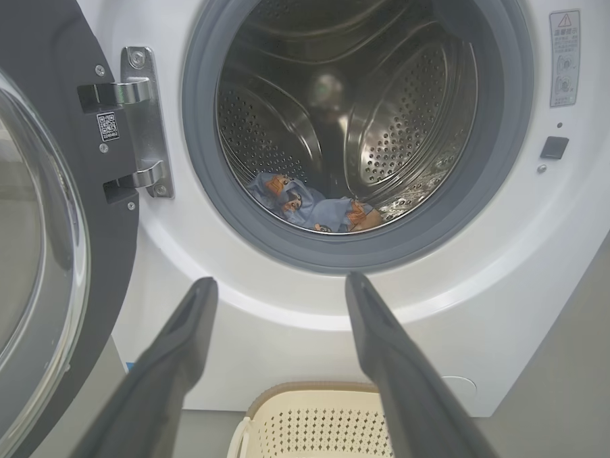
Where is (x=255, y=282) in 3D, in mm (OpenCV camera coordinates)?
(-65, 70, 426)

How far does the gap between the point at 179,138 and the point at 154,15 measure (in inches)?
4.15

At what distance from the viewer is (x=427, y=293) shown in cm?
43.0

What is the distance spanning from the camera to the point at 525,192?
1.164ft

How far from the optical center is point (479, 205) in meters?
0.368

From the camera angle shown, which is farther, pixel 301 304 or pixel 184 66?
pixel 301 304

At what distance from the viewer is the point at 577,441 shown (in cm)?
57.4

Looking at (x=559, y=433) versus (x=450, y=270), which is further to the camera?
(x=559, y=433)

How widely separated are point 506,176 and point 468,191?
3.8 cm

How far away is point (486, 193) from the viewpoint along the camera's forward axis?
1.187 feet

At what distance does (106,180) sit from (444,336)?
44.0 centimetres

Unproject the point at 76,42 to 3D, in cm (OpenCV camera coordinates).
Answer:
(-15.6, -12.8, 22.0)

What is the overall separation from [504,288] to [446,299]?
0.067 meters

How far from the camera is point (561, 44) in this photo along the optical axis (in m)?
0.284

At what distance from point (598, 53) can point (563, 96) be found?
0.131ft

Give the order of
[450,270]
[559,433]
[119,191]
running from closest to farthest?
1. [119,191]
2. [450,270]
3. [559,433]

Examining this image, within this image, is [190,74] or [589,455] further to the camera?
[589,455]

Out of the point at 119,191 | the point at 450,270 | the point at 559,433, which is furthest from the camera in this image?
the point at 559,433

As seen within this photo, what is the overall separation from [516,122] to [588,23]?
89 millimetres

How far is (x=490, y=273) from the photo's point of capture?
402 mm

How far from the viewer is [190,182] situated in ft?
1.177

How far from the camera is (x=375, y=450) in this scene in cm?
49.1

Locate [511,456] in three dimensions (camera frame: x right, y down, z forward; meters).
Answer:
(0.343, 0.377, 0.525)
